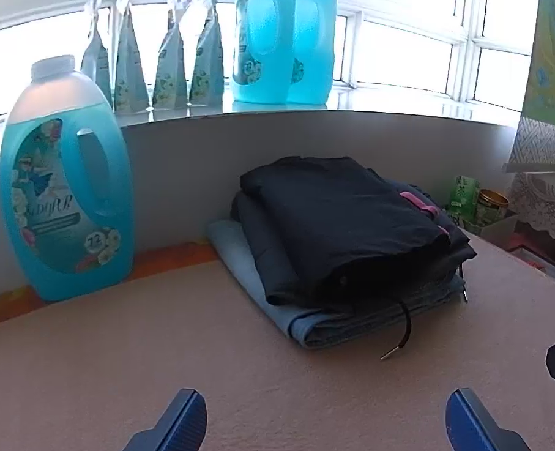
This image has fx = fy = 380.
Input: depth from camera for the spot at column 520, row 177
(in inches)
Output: 38 in
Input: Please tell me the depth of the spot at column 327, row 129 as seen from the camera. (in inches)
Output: 24 in
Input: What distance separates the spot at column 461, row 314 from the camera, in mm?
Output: 400 mm
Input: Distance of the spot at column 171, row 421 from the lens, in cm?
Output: 9 cm
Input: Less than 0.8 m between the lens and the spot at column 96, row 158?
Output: Yep
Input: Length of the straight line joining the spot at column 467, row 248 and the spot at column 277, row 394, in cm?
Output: 28 cm
